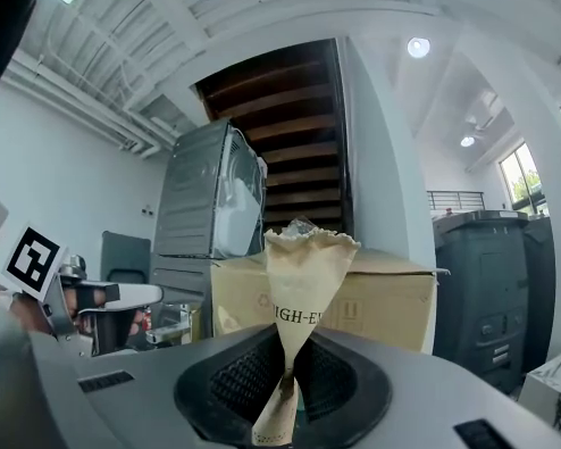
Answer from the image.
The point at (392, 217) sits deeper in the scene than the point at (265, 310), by 27.2cm.
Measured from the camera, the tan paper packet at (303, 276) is 8.1cm away.
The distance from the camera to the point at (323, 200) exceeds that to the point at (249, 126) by 29.5cm.
